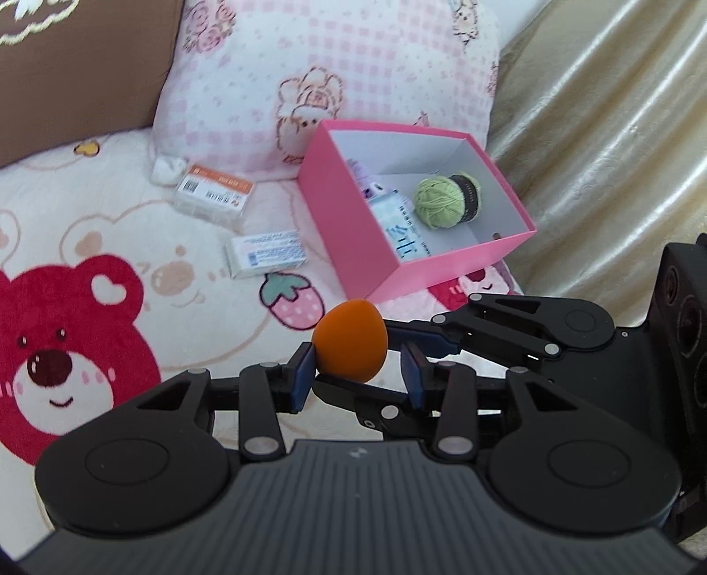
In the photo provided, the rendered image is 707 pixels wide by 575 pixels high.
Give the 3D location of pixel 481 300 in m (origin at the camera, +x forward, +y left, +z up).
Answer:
(0.173, -0.069, -0.015)

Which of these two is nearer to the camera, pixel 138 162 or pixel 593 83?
pixel 138 162

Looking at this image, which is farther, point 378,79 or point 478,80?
point 478,80

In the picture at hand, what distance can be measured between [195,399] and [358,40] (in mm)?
470

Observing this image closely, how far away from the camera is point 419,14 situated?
39.3 cm

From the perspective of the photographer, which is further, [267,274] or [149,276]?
[267,274]

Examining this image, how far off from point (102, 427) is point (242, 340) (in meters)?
0.26

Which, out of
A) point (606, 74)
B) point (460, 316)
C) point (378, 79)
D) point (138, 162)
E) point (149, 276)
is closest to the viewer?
point (460, 316)

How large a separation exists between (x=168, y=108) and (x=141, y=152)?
76mm

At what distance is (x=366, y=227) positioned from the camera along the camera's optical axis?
32.2 cm

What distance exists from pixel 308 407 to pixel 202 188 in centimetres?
25.8

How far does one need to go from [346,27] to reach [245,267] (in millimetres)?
345

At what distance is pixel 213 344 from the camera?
291 millimetres

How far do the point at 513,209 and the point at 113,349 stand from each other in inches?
21.58

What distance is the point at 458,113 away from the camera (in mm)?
538

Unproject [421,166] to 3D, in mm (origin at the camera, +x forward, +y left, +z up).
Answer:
(541, -111, 183)

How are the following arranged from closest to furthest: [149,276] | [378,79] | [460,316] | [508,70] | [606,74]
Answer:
[460,316] < [149,276] < [378,79] < [606,74] < [508,70]

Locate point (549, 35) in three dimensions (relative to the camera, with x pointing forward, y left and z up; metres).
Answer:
(0.564, -0.490, 0.602)

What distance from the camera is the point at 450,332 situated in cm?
16.2

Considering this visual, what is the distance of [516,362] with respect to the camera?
0.14m

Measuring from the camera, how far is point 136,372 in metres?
0.24

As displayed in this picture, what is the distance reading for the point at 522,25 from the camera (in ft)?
2.04

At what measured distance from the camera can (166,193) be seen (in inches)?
13.33
